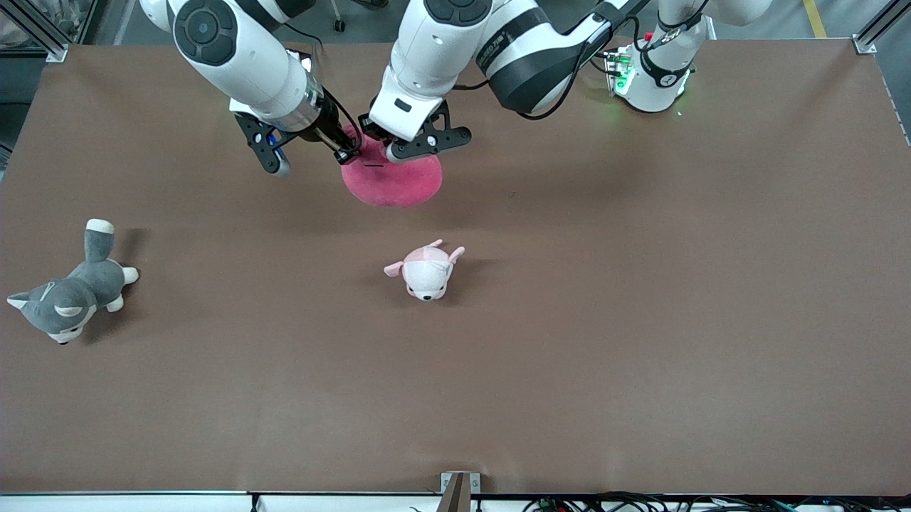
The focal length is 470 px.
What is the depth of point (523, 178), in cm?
121.6
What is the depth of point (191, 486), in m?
0.97
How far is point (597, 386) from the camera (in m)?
1.03
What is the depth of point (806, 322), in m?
1.07
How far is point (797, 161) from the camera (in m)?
1.22
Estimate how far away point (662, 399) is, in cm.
101.4
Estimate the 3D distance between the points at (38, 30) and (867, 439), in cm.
227.6
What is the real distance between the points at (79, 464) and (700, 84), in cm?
175.5
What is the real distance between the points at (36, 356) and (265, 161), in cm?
87.3
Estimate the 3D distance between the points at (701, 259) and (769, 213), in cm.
22.4
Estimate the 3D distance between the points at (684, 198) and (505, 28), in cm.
84.6
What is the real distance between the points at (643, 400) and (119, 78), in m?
1.63
